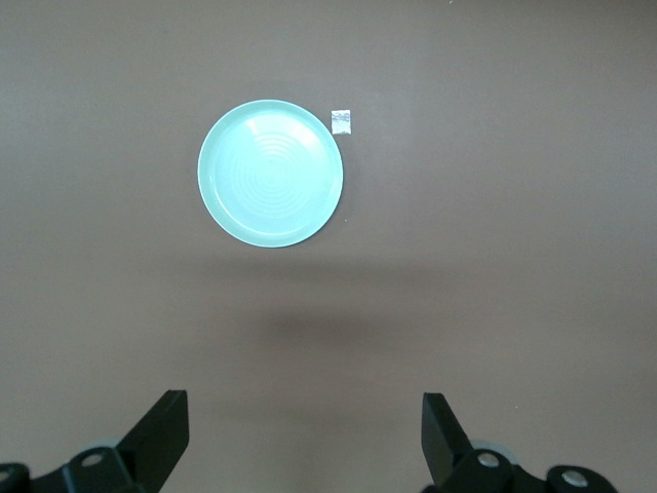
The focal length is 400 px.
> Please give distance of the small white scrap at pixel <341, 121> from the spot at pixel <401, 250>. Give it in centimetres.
about 18.5 centimetres
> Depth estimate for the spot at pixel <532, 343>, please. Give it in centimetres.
about 55.4 centimetres
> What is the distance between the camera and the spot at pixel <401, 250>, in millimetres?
about 533 millimetres
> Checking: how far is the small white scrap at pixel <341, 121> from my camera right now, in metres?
about 0.505 metres
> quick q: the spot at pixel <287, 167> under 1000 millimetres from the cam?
yes
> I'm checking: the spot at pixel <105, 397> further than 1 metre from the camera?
no
